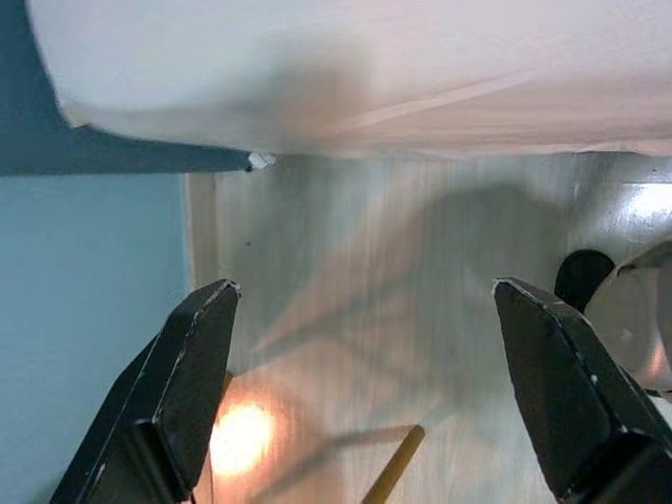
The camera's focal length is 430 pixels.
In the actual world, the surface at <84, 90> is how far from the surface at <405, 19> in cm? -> 21.0 cm.
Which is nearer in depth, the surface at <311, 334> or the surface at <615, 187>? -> The surface at <615, 187>.
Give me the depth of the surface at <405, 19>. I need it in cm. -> 17.5 cm.
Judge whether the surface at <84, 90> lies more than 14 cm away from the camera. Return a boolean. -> True
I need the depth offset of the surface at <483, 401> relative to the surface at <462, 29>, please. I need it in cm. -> 46.0 cm.
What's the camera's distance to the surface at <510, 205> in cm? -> 57.3 cm.
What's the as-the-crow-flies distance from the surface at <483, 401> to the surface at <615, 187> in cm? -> 34.1 cm.
